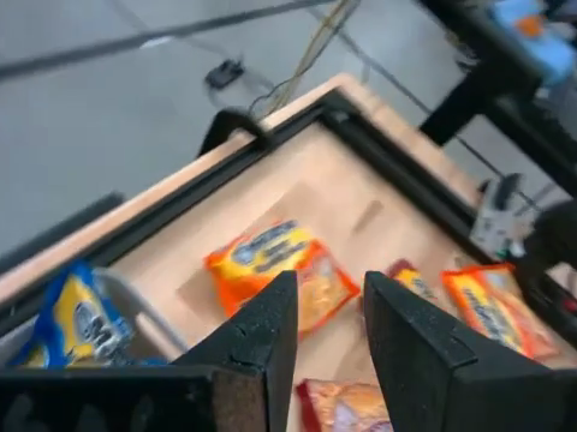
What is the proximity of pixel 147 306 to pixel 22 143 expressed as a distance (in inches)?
54.30

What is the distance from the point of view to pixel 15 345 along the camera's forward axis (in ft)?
0.77

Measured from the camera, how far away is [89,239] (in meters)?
0.33

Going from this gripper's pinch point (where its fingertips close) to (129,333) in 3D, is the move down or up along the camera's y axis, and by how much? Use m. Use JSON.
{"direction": "down", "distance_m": 0.051}

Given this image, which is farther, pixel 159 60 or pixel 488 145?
pixel 488 145

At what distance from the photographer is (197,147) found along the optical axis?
5.380 feet

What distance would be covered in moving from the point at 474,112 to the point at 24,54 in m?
1.66

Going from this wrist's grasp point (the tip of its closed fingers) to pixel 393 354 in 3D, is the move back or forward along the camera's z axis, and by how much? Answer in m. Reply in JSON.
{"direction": "back", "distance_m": 0.028}

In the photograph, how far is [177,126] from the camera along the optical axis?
1658mm

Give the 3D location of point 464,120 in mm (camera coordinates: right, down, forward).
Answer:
(399, -217, 872)

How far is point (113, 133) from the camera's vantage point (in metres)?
1.50

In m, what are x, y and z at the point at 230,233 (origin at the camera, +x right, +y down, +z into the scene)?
(-0.060, 0.018, 0.405)

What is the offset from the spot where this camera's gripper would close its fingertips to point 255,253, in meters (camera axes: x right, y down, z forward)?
(-0.042, 0.014, 0.245)

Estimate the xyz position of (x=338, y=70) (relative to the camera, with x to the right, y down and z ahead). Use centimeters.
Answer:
(32.2, -94.1, 250.7)

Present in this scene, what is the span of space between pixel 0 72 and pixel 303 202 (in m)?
1.55

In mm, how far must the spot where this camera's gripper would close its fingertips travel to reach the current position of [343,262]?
344

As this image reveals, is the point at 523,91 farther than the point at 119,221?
Yes

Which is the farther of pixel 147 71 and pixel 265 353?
pixel 147 71

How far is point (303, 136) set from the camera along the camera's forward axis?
21.47 inches

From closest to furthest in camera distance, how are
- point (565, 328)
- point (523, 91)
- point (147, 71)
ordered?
point (565, 328)
point (523, 91)
point (147, 71)

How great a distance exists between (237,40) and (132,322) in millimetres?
2272

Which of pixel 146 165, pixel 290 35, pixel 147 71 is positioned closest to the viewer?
pixel 146 165

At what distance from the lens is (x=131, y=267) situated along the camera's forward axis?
13.43 inches

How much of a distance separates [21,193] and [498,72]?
135.6 cm

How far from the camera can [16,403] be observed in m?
0.04

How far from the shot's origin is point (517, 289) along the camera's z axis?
20.81 inches

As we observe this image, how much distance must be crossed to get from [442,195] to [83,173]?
3.993ft
